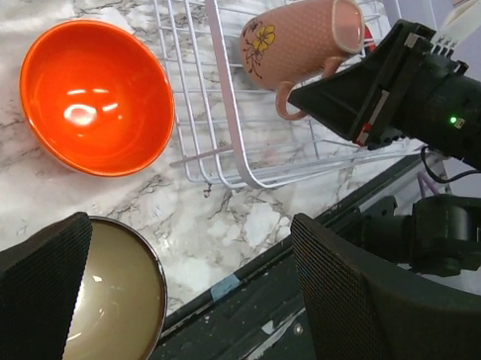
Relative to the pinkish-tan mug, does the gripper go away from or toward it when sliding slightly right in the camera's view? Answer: toward
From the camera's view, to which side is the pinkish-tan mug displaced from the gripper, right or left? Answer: right
